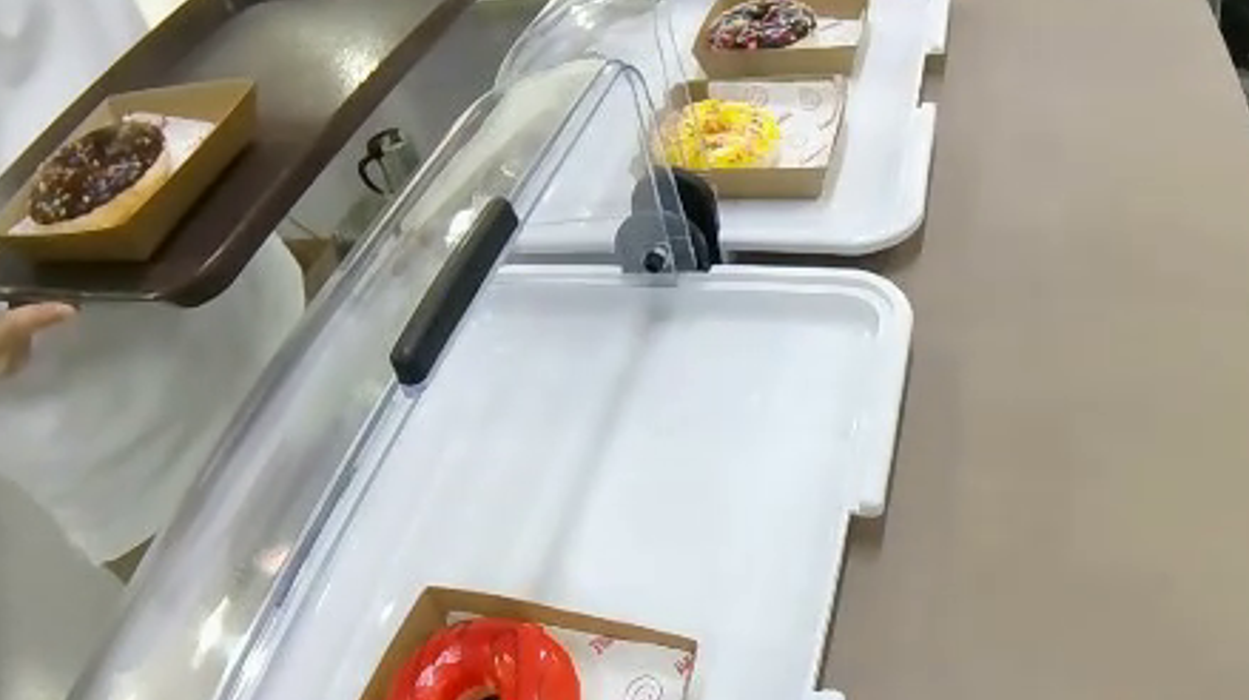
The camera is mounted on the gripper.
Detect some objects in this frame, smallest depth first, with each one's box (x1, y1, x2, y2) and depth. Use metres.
black rectangular plastic part: [390, 199, 518, 387]; 0.356 m
chocolate donut: [28, 120, 165, 225]; 0.496 m
cardboard food tray: [660, 74, 848, 199]; 0.688 m
yellow donut: [660, 100, 780, 171]; 0.727 m

